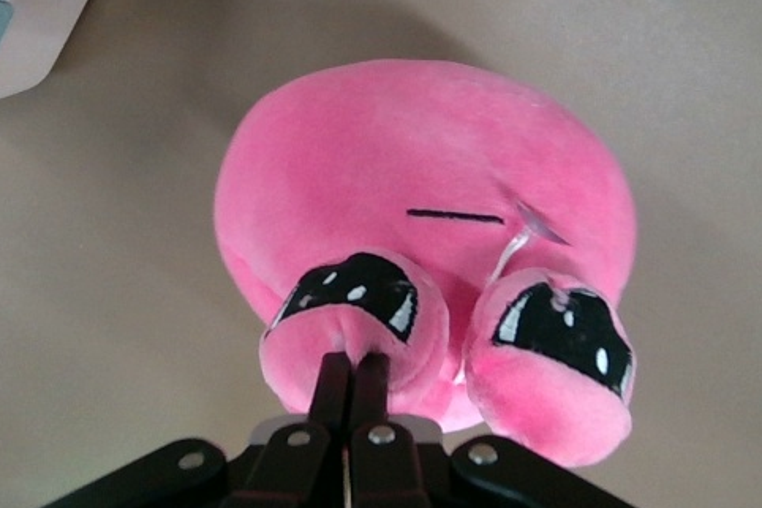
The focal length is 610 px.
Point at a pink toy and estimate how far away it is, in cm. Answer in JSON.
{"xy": [418, 212], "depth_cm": 20.4}
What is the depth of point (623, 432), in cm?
16.1
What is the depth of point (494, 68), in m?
0.47
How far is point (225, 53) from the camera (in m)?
0.50
